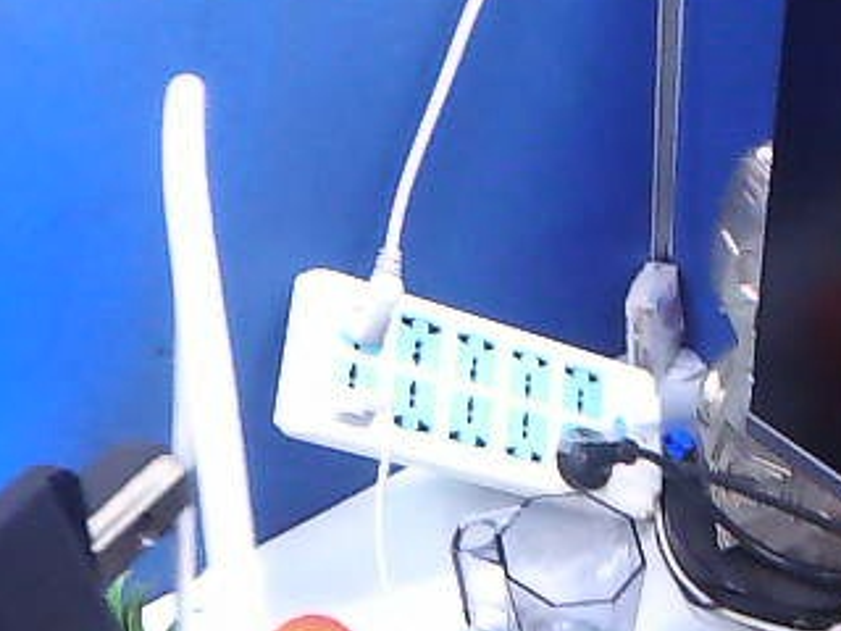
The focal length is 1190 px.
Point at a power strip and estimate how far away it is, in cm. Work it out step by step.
Location: (474, 395)
Opposite edges: (445, 472), (486, 320)
Span in the image = √((486 - 445)² + (472 - 320)²) = 157 px
Physical span ≈ 10.0 cm
Depth = focal length · physical span / span in the image = 1190 · 10.0 / 157 = 75.8 cm
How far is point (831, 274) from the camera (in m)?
0.522
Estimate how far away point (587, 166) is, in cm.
81.5
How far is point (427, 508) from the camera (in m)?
0.822
